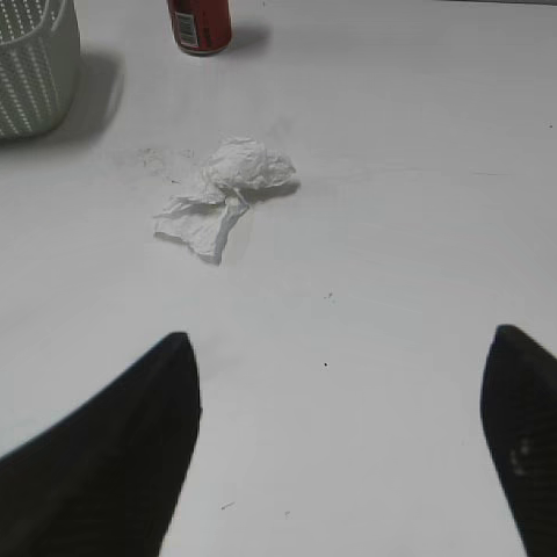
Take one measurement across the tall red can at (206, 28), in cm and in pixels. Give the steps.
Actual size ~ 5.2 cm
Edge pixels: (172, 28), (231, 28)
Size in the image = 231 - 172 = 59 px
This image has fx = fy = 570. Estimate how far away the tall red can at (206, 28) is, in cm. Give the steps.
Distance from the camera = focal length * actual size / size in the image = 570 * 5.2 / 59 = 50.2 cm
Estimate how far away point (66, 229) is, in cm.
40.1
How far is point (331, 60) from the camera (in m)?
0.54
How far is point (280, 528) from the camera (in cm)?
28.7
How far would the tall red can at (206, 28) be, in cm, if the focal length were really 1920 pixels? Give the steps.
Distance from the camera = focal length * actual size / size in the image = 1920 * 5.2 / 59 = 169.2 cm
